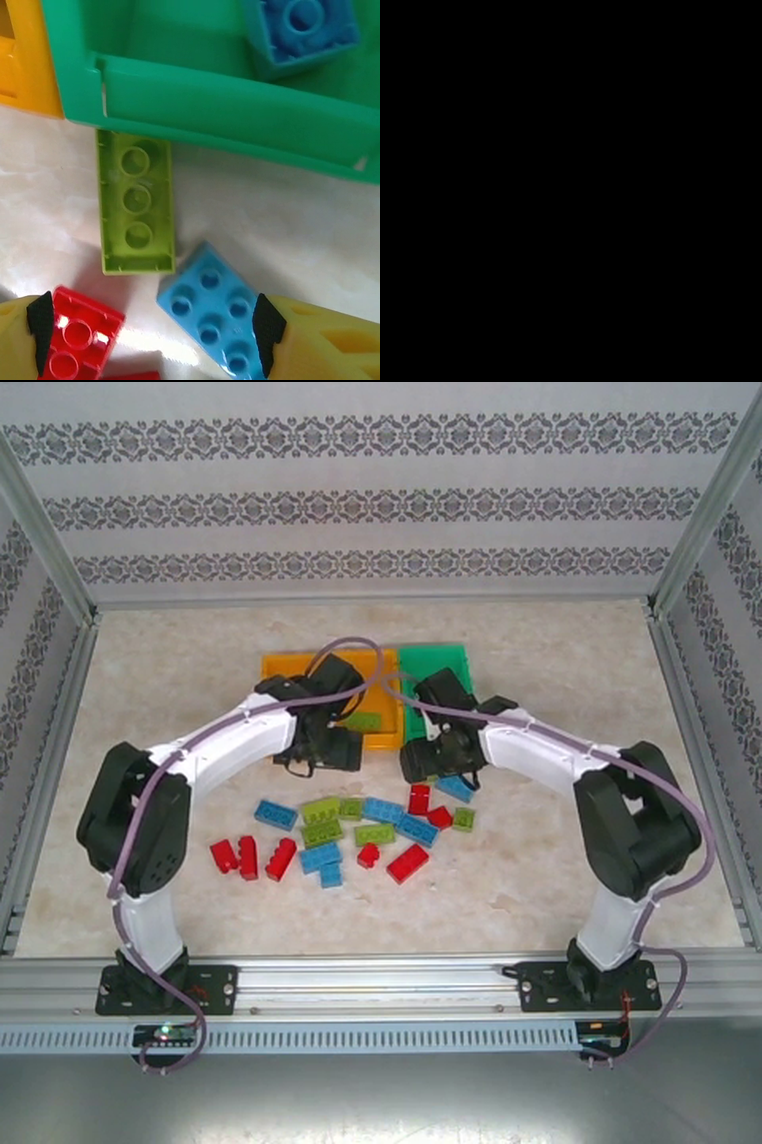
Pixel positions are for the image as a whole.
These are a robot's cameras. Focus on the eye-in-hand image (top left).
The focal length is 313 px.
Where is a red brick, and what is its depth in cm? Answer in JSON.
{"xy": [80, 333], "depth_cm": 13.2}
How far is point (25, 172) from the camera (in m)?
0.15
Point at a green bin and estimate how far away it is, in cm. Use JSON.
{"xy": [214, 95], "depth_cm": 9.7}
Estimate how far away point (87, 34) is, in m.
0.09
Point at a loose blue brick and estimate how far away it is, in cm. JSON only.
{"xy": [214, 304], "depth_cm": 12.9}
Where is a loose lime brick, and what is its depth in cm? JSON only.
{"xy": [135, 202], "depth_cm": 13.8}
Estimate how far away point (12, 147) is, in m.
0.15
